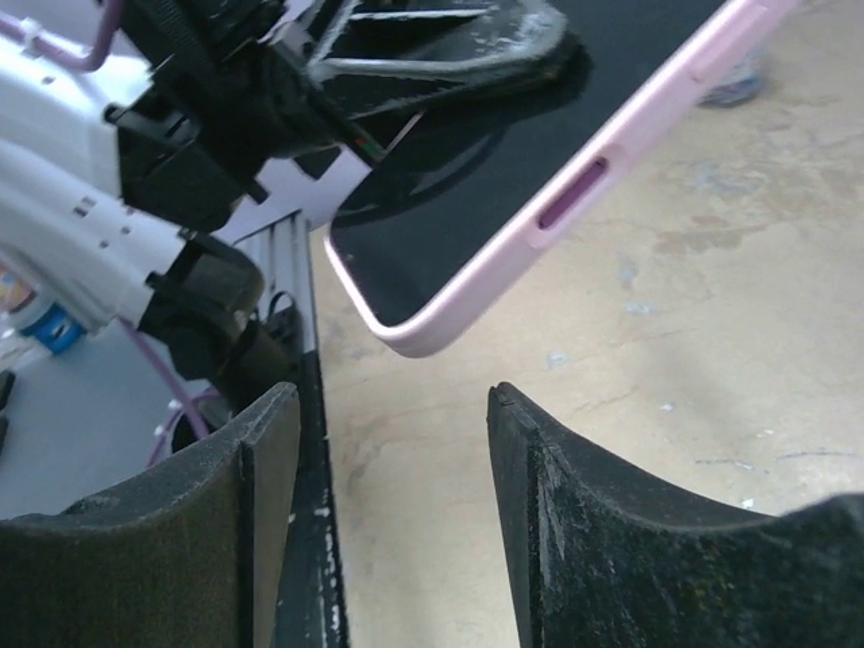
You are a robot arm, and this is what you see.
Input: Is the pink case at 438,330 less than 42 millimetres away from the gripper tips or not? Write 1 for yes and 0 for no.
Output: 1
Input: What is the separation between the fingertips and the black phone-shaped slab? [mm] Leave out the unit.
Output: 64
